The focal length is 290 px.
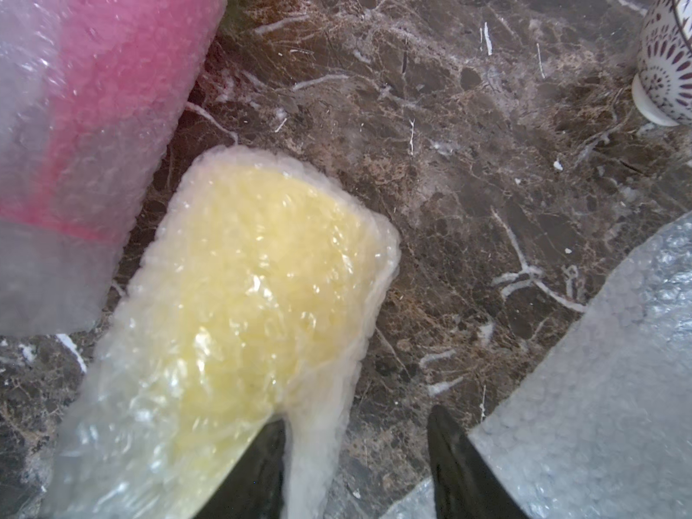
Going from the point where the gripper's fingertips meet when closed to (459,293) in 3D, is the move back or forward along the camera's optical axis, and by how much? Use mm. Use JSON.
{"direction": "forward", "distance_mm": 92}

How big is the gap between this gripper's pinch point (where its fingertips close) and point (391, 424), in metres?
0.095

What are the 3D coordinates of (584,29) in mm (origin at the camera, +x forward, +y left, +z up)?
(212, -182, 164)

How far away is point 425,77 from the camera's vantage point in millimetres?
210

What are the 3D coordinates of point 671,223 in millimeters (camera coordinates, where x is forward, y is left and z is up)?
(187, -222, 23)

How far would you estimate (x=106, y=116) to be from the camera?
148 mm

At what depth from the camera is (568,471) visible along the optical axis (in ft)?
0.542

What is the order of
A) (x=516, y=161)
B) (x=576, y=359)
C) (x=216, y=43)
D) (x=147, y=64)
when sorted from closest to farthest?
(x=147, y=64) → (x=576, y=359) → (x=516, y=161) → (x=216, y=43)

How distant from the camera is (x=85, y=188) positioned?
149mm

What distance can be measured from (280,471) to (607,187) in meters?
0.251

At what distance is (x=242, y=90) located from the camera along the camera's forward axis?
8.40 inches

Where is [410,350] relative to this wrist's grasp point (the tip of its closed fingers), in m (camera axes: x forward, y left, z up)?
(0.087, -0.036, -0.004)

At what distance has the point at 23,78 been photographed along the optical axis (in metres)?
0.129

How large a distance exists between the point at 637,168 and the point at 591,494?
0.199 m

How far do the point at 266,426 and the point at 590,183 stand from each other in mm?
241

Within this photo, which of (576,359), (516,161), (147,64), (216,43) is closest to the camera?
(147,64)

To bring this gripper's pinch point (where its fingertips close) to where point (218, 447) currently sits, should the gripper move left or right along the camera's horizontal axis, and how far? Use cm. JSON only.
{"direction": "left", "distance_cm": 4.5}

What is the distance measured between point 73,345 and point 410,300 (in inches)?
8.46

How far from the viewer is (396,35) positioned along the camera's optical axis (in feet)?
0.709

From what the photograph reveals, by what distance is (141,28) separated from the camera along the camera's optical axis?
0.148 meters

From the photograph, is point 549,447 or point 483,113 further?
point 483,113

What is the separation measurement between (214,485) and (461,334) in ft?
0.485

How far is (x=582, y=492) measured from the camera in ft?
0.533

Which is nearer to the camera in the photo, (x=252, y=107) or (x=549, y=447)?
(x=549, y=447)

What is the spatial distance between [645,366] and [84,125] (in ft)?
1.099

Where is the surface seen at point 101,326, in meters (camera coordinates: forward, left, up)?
(0.192, 0.155, -0.040)

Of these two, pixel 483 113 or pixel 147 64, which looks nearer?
pixel 147 64
